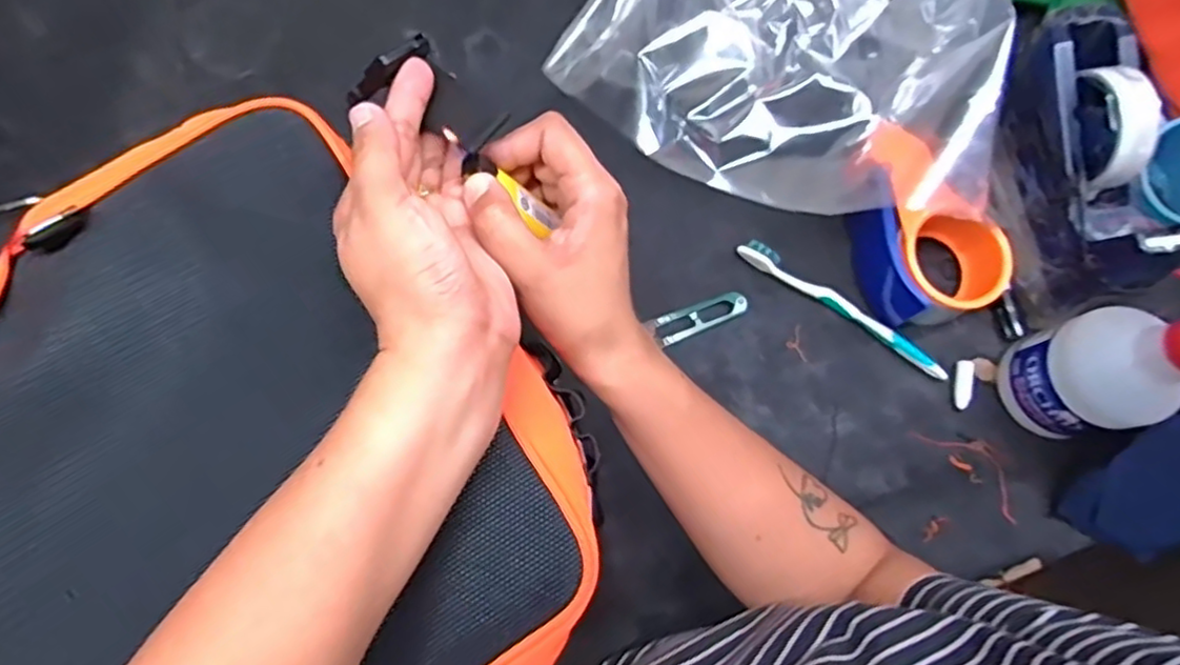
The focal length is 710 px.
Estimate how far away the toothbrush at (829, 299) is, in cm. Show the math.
Opposite edges: (742, 244), (947, 380)
True span parallel to the image plane: about 18.9 cm
Span in pixels = sqrt((947 - 742)^2 + (380 - 244)^2) = 246 px
Distance = focal length * true span / span in pixels = 710 * 18.9 / 246 = 54.5 cm
